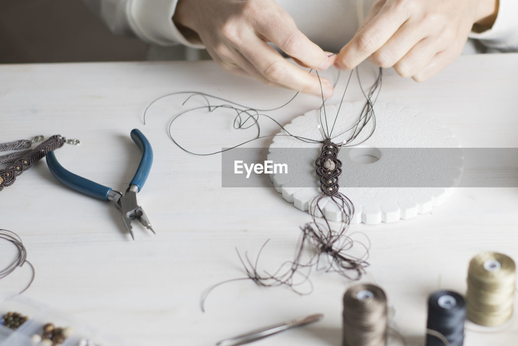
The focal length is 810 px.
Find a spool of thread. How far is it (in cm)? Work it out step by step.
Pixel: (490, 289)
Endpoints: (488, 325), (493, 252)
Size in pixels = √((493 - 488)² + (325 - 252)²) = 73 px
Actual size ≈ 4.6 cm
Distance from the camera = focal length × actual size / size in pixels = 810 × 4.6 / 73 = 51.0 cm
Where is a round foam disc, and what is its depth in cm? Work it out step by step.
Pixel: (372, 161)
Endpoints: (268, 155), (461, 165)
Size in pixels = √((461 - 268)² + (165 - 155)²) = 193 px
Actual size ≈ 15.3 cm
Distance from the camera = focal length × actual size / size in pixels = 810 × 15.3 / 193 = 64.2 cm
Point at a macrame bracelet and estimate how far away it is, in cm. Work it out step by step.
Pixel: (328, 168)
Endpoints: (328, 139), (329, 195)
Size in pixels = √((329 - 328)² + (195 - 139)²) = 56 px
Actual size ≈ 4.3 cm
Distance from the camera = focal length × actual size / size in pixels = 810 × 4.3 / 56 = 62.2 cm
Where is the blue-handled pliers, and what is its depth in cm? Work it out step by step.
Pixel: (108, 192)
Endpoints: (51, 172), (140, 189)
Size in pixels = √((140 - 51)² + (189 - 172)²) = 91 px
Actual size ≈ 7.0 cm
Distance from the camera = focal length × actual size / size in pixels = 810 × 7.0 / 91 = 62.3 cm
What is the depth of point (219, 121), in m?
0.720
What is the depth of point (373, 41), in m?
0.669
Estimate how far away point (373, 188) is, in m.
0.610
